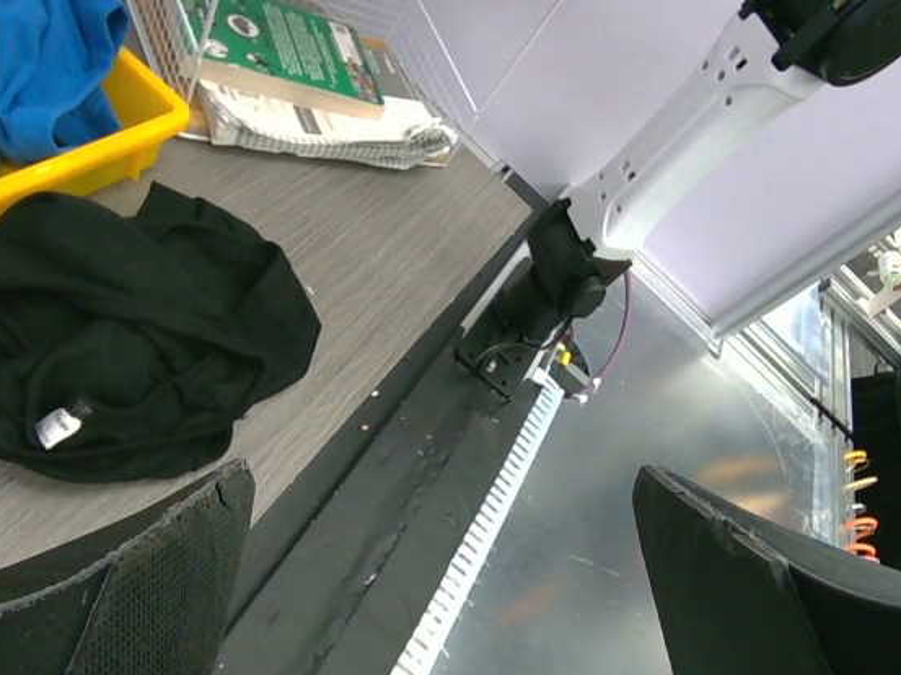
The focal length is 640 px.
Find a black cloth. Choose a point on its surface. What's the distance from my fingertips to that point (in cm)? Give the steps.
Where the fingertips would meet: pixel (449, 473), depth: about 14.9 cm
Black cloth: pixel (157, 322), depth: about 38.1 cm
Ahead = object depth - fingertip depth = 38.1 - 14.9 = 23.2 cm
Right of the fingertips: about -18.0 cm
Down from the fingertips: about -6.2 cm
Total distance = sqrt(ahead^2 + right^2 + down^2) = sqrt(23.2^2 + (-18.0)^2 + (-6.2)^2) = 30.0 cm
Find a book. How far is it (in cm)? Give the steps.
Location: (272, 49)
Edges: (211, 33), (372, 75)
Apparent size = sqrt((372 - 211)^2 + (75 - 33)^2) = 166 px
Actual size: about 16.2 cm
Depth = focal length * actual size / apparent size = 640 * 16.2 / 166 = 62.5 cm
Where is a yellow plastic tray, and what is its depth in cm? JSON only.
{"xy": [153, 113], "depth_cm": 48.6}
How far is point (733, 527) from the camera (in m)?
0.101
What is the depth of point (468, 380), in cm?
59.7
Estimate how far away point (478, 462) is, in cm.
55.5
